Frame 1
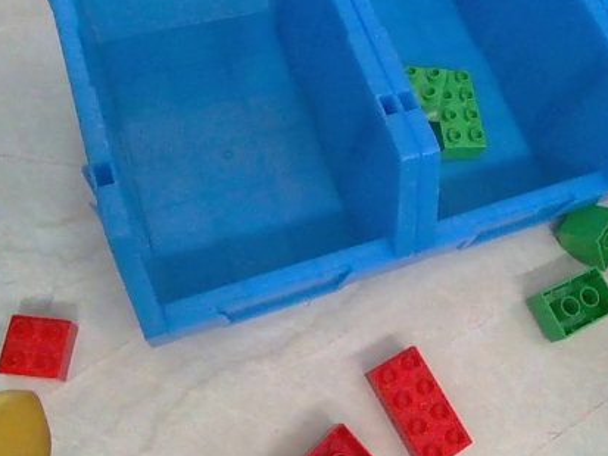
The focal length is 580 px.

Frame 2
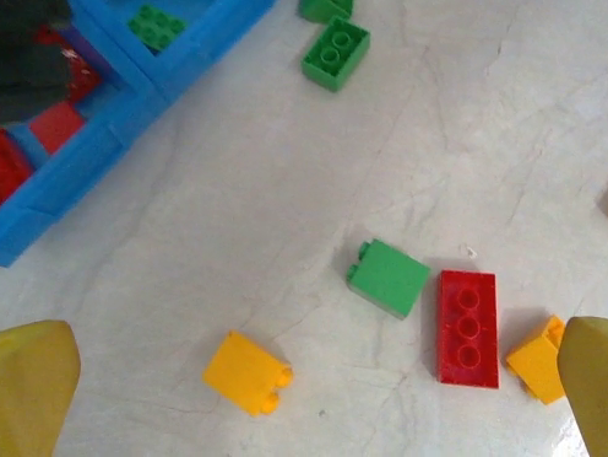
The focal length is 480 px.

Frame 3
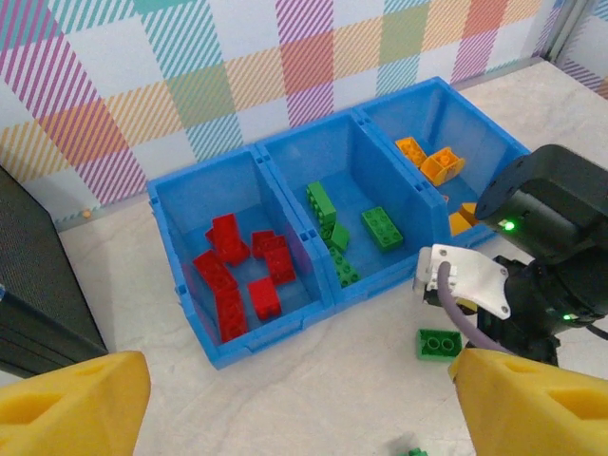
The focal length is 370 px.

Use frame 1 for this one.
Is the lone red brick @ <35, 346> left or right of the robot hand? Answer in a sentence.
That's left.
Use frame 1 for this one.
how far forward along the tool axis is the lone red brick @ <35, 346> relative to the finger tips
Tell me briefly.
Roughly 17.9 centimetres.
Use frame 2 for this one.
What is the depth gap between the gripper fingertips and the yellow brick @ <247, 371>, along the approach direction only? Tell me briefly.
About 12.4 centimetres.
